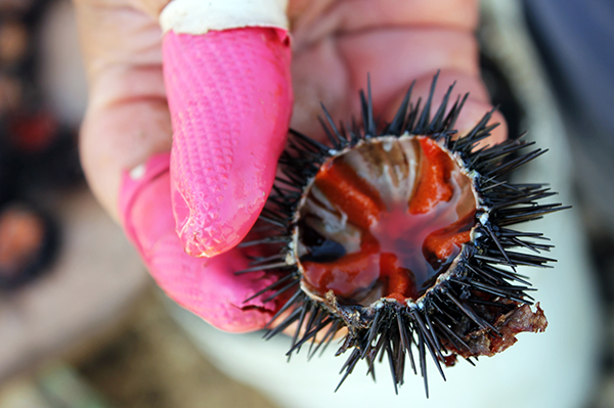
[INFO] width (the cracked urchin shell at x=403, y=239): 7 centimetres
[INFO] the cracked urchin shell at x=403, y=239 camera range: 16 centimetres
